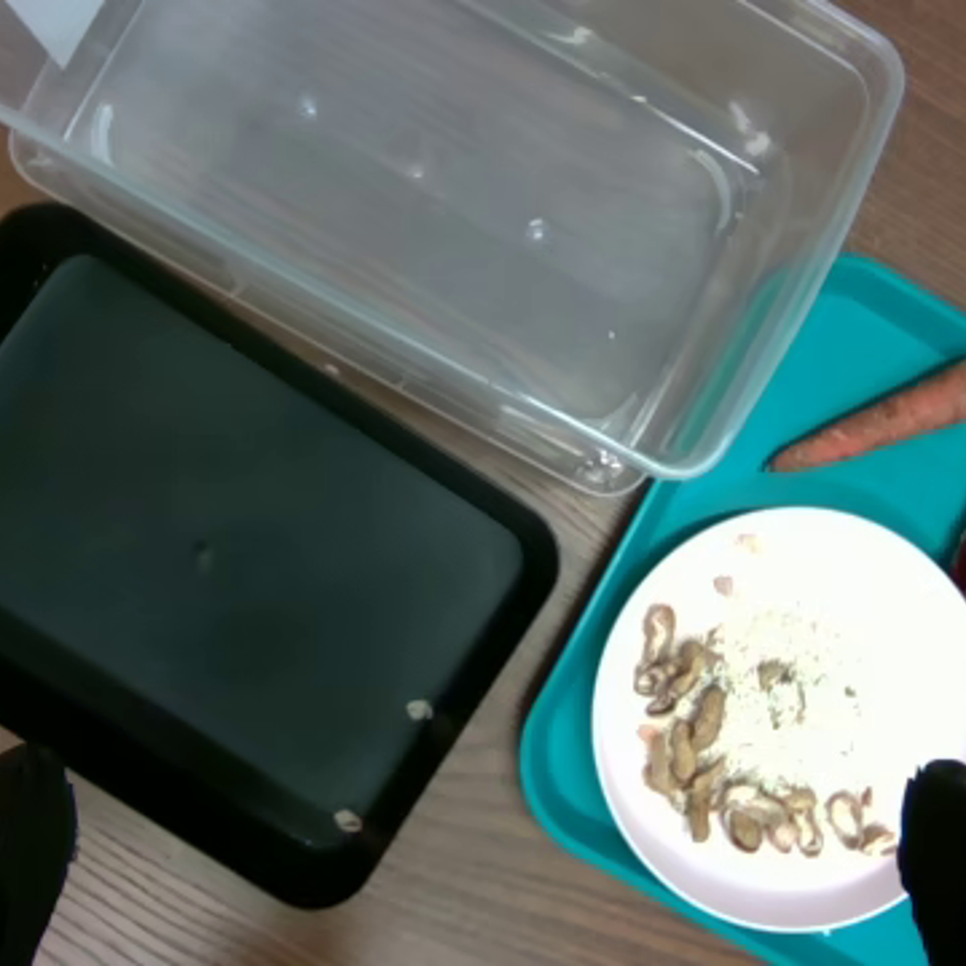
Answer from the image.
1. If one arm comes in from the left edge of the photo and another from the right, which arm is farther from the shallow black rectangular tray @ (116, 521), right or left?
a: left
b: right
b
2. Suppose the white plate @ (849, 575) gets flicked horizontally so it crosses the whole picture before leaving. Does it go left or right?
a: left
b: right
a
